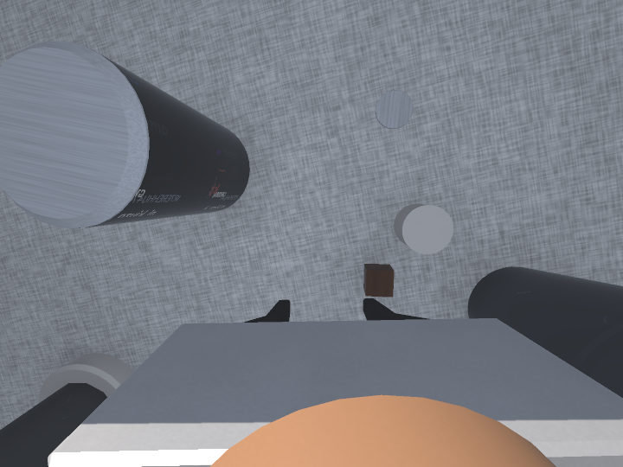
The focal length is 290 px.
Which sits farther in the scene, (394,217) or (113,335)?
(113,335)

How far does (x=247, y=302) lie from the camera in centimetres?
23.1

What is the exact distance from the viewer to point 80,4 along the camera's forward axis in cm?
21.5

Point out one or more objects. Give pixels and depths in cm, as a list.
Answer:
- cube [378, 280]: 19.9 cm
- can [107, 143]: 9.8 cm
- cylinder [424, 227]: 18.1 cm
- cup [559, 317]: 12.5 cm

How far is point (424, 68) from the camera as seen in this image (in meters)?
0.20

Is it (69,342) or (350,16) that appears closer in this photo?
(350,16)

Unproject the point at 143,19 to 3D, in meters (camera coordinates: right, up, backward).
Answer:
(-0.124, 0.158, -0.211)

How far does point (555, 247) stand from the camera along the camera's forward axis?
7.94 inches

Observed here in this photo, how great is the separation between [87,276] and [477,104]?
332mm

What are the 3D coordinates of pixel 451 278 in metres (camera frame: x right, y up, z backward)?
(0.104, -0.034, -0.212)

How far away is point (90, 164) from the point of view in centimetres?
10.0

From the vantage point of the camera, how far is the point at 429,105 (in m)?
0.20

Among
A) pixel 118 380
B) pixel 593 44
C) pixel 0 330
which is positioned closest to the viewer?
pixel 593 44

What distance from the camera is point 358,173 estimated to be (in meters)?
0.21

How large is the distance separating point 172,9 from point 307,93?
11.7 cm

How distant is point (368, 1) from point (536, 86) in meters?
0.13

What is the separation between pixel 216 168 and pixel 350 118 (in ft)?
0.34

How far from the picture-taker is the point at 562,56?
7.33 inches
